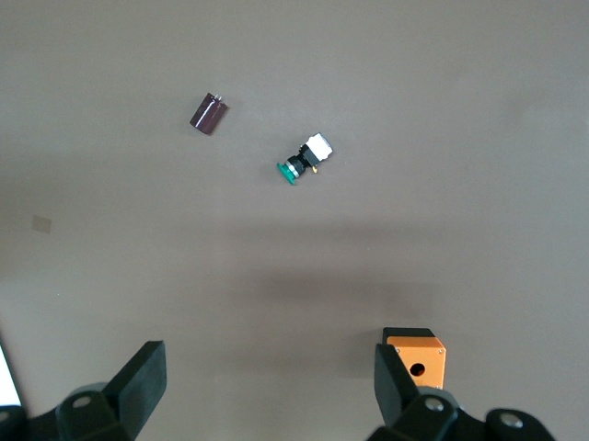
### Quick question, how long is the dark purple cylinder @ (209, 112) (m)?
0.053

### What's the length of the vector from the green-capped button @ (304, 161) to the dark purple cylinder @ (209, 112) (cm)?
14.9

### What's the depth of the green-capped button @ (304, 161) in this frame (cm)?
50.7

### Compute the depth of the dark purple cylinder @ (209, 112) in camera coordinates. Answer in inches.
19.6

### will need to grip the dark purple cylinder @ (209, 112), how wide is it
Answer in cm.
3.2

